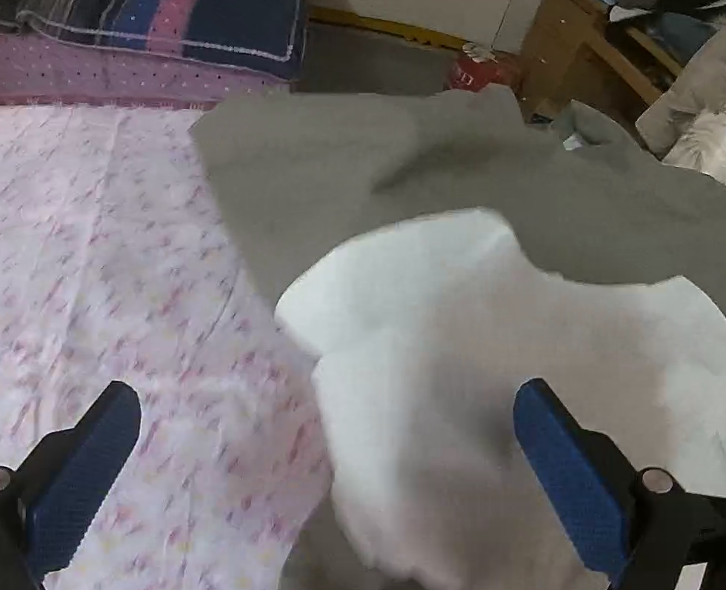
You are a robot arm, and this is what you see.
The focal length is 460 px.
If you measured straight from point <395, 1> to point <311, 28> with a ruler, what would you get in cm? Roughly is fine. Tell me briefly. It's about 48 cm.
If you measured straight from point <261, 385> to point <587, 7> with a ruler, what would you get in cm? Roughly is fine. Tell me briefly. It's about 178 cm.
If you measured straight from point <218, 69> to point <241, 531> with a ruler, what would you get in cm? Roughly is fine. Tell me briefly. It's about 99 cm.
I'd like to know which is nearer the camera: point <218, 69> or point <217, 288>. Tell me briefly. Going with point <217, 288>.
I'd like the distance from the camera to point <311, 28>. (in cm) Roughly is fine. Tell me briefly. It's roughly 203 cm from the lens.
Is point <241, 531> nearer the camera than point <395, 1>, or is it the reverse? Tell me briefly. Point <241, 531>, it seems.
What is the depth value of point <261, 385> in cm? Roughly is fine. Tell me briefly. 18 cm from the camera.
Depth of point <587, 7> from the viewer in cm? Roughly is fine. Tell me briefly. Maybe 129 cm.
